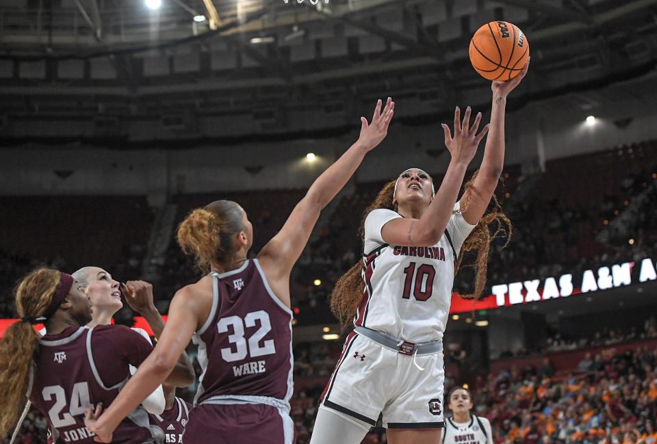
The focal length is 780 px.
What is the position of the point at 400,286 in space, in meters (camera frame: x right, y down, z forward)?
(0.41, 0.37, 4.49)

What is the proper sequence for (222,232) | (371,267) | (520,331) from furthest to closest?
(520,331) > (371,267) > (222,232)

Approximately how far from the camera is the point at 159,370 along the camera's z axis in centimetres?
320

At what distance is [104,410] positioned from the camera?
3545 millimetres

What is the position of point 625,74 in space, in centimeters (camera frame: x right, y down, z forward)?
(913, -454, 2398)

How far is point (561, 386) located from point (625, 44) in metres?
11.8

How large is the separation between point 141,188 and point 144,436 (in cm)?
2916

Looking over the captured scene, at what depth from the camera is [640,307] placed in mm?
25094

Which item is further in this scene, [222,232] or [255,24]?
[255,24]

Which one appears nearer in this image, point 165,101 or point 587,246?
point 587,246

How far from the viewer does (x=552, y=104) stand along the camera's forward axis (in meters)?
28.4

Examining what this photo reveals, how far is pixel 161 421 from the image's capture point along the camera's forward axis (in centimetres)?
561

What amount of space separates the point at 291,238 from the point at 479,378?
68.4ft

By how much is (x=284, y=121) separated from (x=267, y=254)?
27.1 meters

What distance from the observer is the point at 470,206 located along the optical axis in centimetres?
478

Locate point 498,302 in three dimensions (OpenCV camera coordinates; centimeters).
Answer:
(489, 230, 2247)

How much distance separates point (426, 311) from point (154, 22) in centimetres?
2190

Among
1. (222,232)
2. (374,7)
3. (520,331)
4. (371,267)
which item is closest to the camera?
(222,232)

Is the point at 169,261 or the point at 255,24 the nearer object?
the point at 255,24

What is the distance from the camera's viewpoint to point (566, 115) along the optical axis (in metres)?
28.2

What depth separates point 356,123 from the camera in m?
28.7

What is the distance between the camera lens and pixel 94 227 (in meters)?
30.0

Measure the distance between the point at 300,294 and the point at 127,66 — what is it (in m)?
9.81
